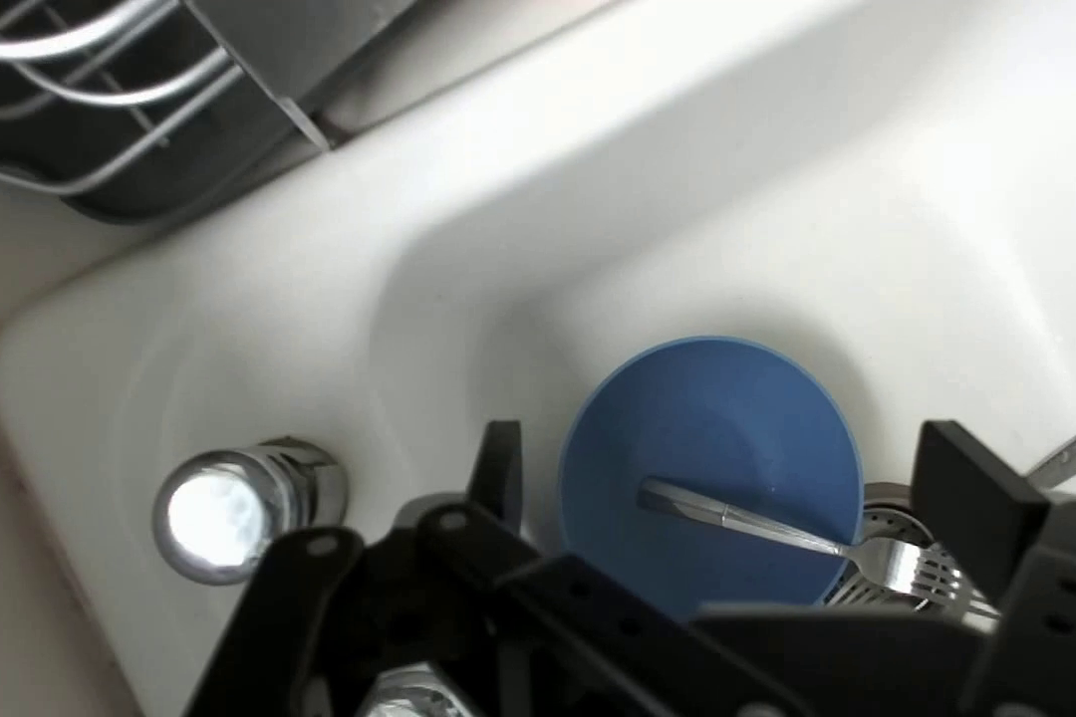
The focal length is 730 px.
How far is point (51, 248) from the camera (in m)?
0.28
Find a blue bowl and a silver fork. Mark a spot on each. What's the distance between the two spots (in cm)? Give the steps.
Blue bowl: pixel (717, 418), depth ≈ 46.3 cm
Silver fork: pixel (776, 528), depth ≈ 43.8 cm
Gap across the image ≈ 7.1 cm
Depth gap = 46.3 - 43.8 = 2.5 cm
Straight-line distance = √(gap across the image² + depth gap²) = √(7.1² + 2.5²) = 7.5 cm
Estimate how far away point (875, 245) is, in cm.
47.2
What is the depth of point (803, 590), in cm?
42.2
